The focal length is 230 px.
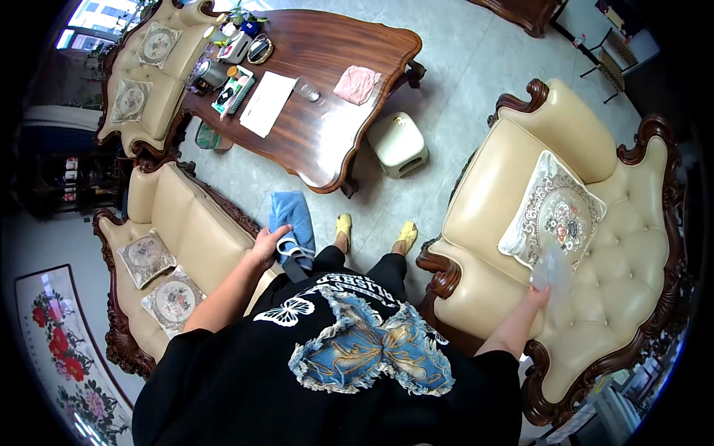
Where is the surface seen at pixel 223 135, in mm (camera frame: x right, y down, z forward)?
(-738, -487, 1085)

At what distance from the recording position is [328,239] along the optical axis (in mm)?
1472

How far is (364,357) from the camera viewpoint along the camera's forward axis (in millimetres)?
192

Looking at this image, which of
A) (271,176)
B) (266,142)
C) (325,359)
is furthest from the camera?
(271,176)

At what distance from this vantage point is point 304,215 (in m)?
0.54

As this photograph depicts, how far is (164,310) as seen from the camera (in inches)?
37.29

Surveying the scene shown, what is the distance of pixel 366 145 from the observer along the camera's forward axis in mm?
1226

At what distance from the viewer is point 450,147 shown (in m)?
1.22

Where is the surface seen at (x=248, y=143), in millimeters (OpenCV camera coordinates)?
(-525, -386, 1021)

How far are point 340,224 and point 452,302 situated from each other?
862mm

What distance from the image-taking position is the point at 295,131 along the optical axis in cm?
91.3

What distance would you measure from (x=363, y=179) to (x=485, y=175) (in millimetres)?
719

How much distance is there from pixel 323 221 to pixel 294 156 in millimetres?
656

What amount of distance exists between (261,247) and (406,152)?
30.90 inches

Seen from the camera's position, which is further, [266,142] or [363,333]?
[266,142]

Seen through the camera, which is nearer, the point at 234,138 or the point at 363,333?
the point at 363,333

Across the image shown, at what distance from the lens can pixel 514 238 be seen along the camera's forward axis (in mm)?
705

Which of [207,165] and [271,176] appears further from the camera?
[207,165]

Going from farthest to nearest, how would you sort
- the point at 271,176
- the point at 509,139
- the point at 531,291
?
the point at 271,176, the point at 509,139, the point at 531,291

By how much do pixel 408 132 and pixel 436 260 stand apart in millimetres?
598

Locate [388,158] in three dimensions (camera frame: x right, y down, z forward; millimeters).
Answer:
(164, -288, 1029)

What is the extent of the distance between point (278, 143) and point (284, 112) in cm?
15.1

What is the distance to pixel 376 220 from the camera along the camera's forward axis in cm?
139.5
